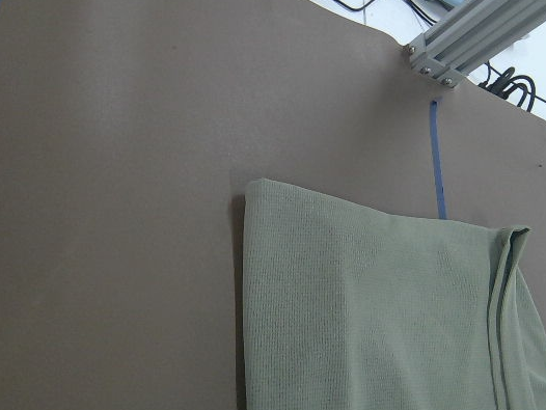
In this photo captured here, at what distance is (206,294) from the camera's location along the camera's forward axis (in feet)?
1.03

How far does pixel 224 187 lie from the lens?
35.1cm

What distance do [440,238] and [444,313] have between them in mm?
72

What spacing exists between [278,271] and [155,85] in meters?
0.16

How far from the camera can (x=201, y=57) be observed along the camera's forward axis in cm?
38.2

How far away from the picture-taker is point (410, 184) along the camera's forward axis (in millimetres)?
455

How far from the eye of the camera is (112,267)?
29.0 centimetres

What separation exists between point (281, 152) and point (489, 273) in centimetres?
24.5

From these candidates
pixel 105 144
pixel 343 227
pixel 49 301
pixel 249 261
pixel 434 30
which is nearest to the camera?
pixel 49 301

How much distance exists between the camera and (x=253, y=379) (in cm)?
30.6

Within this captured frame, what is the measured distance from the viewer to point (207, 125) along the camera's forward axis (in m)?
0.36

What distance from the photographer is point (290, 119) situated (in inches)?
15.98

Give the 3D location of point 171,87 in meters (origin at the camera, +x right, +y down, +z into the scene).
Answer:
(-0.074, -0.086, 0.358)

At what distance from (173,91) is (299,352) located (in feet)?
0.68

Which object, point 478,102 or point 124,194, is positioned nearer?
point 124,194

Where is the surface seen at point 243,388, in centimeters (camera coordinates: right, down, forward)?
(-1.9, 11.7, 30.5)

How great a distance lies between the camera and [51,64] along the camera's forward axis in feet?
1.04

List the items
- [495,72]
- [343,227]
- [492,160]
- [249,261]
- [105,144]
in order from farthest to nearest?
[495,72] → [492,160] → [343,227] → [249,261] → [105,144]

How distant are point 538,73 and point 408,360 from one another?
0.78 meters

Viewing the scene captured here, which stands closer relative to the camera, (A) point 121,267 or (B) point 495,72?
(A) point 121,267

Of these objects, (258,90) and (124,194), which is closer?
(124,194)

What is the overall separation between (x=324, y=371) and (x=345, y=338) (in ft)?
0.11

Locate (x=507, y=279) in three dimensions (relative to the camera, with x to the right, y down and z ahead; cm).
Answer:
(23.0, 7.3, 46.9)
